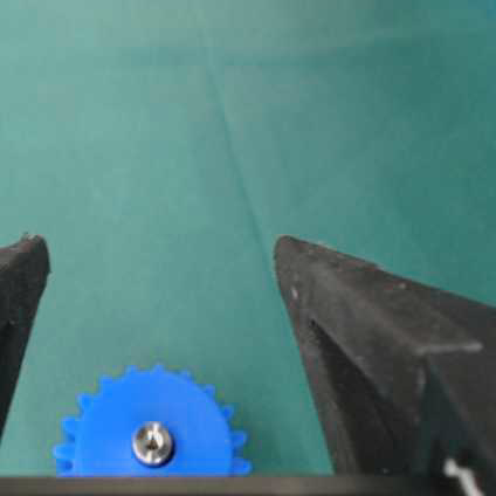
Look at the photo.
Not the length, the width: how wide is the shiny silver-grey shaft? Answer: That'd be about 0.013 m.
